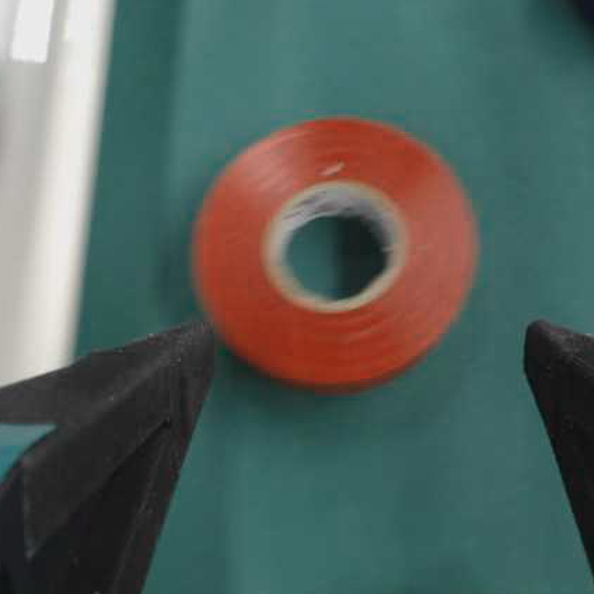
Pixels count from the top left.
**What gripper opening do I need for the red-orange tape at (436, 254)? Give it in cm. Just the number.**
7.5

